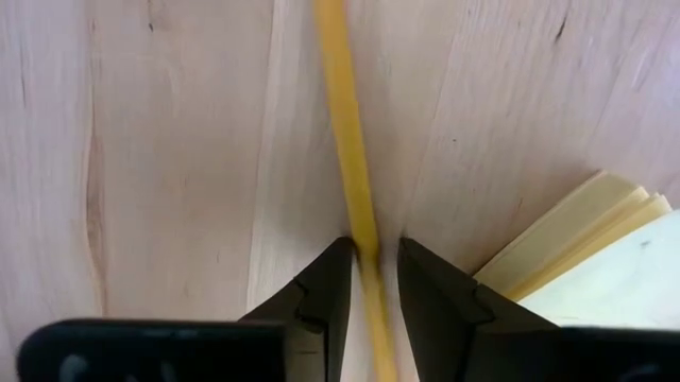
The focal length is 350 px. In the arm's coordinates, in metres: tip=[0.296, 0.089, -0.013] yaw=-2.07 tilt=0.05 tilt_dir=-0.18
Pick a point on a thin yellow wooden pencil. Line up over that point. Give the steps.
Thin yellow wooden pencil: at (351, 181)
Spot straight below the gripper: (375, 254)
Error right in the picture ≈ -0.008 m
Error up in the picture ≈ 0.025 m
Picture right, in the arm's axes = (cos(yaw), sin(yaw)) = (cos(-2.07), sin(-2.07)) = (-0.479, -0.878)
Picture up, in the arm's axes = (-sin(yaw), cos(yaw)) = (0.878, -0.479)
Move = error right · picture right + error up · picture up = -0.008 · (-0.479, -0.878) + 0.025 · (0.878, -0.479) = (0.026, -0.005) m
Target = tip + move = (0.296, 0.089) + (0.026, -0.005) = (0.322, 0.084) m
Length of the move = √(0.026² + (-0.005)²) = 0.026 m
Lined up before moving (within 0.02 m)? 0.026 ≥ 0.02, so no
